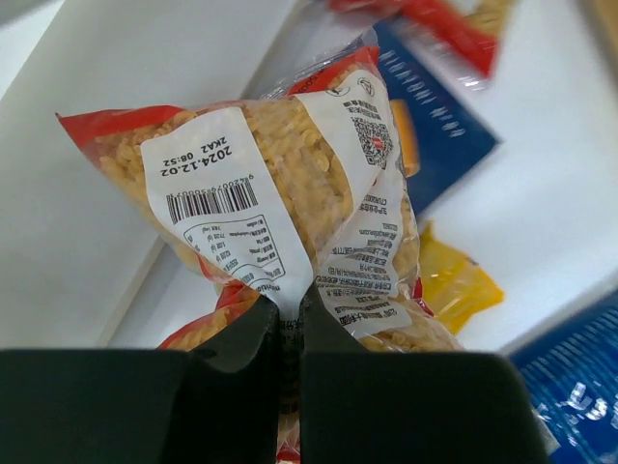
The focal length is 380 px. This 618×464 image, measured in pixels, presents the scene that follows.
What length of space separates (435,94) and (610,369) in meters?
0.24

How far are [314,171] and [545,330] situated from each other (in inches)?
11.40

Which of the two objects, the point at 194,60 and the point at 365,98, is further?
the point at 194,60

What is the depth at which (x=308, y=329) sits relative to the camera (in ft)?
0.30

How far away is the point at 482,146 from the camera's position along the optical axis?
0.935 feet

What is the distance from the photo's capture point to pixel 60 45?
1.096ft

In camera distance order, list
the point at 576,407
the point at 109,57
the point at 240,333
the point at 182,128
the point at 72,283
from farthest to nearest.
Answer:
1. the point at 109,57
2. the point at 72,283
3. the point at 576,407
4. the point at 182,128
5. the point at 240,333

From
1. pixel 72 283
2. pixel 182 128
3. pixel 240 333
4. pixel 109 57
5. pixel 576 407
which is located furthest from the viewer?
pixel 109 57

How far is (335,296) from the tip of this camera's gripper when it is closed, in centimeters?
1.9

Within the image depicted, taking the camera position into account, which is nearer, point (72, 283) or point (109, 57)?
point (72, 283)

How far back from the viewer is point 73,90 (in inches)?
12.86

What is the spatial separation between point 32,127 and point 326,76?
0.29 meters

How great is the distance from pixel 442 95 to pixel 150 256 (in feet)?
0.86

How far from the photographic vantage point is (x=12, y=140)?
1.069ft

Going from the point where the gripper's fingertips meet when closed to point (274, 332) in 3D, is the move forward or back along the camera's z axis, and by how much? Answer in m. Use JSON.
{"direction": "back", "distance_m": 0.061}

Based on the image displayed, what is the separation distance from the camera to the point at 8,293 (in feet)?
1.00

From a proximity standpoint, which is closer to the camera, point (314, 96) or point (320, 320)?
point (320, 320)

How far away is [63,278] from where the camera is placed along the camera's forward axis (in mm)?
302

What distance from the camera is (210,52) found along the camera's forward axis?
31.8cm

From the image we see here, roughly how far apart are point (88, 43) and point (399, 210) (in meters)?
0.33

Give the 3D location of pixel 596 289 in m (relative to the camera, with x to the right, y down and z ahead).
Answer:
(0.250, 0.047, 0.326)

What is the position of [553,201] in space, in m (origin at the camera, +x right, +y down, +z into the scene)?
(0.221, -0.031, 0.340)

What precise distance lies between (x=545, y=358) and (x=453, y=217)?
0.14m

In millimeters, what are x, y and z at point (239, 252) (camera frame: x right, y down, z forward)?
(-24, 6, 131)

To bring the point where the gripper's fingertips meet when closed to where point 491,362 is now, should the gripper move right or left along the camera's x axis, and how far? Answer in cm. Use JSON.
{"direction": "right", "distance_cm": 2.2}

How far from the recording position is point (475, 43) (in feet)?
1.08

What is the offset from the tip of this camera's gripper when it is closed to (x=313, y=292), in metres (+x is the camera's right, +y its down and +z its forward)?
(0.007, 0.001, -0.029)
